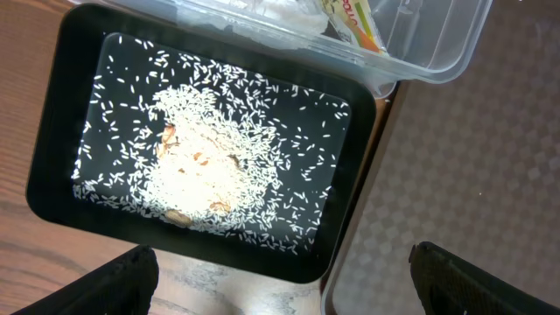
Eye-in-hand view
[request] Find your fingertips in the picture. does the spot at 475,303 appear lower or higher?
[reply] lower
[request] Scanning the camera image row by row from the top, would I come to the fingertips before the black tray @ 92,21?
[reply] no
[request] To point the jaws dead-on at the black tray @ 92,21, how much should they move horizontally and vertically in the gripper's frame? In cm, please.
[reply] 16.3 left, 7.1 up
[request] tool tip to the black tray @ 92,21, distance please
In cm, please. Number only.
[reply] 26.7
